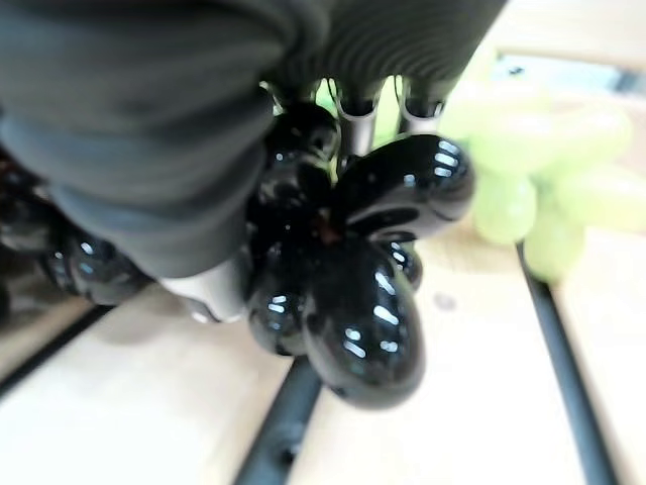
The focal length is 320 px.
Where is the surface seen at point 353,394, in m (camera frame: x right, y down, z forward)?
(0.010, 0.029, 0.067)

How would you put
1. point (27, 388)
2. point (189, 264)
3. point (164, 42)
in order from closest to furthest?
1. point (164, 42)
2. point (189, 264)
3. point (27, 388)

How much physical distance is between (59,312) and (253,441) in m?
0.088

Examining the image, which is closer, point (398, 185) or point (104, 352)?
point (398, 185)

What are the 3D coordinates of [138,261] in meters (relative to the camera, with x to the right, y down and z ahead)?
(-0.034, 0.001, 0.064)

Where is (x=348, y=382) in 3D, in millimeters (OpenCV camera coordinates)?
(8, 26, 66)

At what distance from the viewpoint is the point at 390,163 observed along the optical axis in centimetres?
7.8

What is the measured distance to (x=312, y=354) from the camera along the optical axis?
2.84 inches

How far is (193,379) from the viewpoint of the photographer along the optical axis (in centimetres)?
10.4

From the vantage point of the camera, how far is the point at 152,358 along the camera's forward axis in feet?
0.359

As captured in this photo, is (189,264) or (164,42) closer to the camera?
(164,42)

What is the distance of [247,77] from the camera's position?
0.154 ft

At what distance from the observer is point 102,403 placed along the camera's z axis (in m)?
0.097

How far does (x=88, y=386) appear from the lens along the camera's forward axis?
10.1cm

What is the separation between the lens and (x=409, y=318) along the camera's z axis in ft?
0.224

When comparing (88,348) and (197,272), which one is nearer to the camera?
(197,272)

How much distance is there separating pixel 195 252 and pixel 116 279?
50 mm

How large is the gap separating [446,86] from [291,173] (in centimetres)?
4.3

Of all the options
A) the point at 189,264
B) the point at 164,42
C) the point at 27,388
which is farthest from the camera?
the point at 27,388

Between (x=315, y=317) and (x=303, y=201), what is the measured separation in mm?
34

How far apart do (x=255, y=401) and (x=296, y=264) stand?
1.94 inches

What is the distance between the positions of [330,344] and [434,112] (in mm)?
69

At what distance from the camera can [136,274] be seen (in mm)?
99
